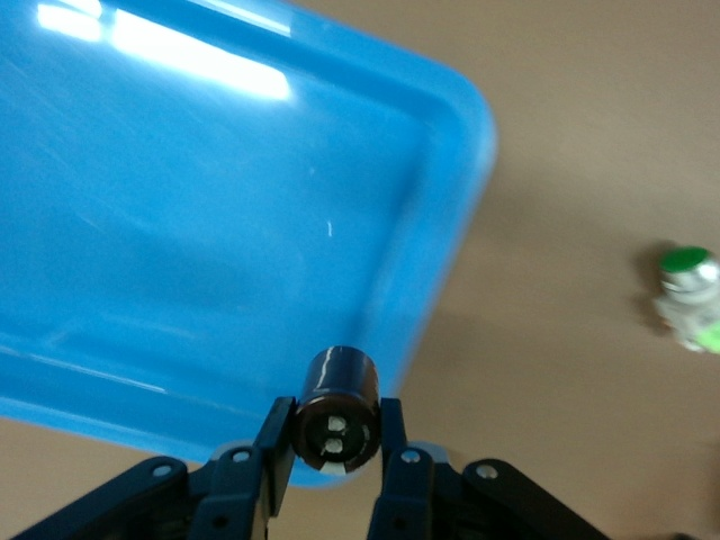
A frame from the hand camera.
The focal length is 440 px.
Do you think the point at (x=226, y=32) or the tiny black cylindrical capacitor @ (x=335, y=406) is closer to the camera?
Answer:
tiny black cylindrical capacitor @ (x=335, y=406)
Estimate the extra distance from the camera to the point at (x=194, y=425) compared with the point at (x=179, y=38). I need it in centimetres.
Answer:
6.0
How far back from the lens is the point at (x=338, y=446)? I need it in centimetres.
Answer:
14.3
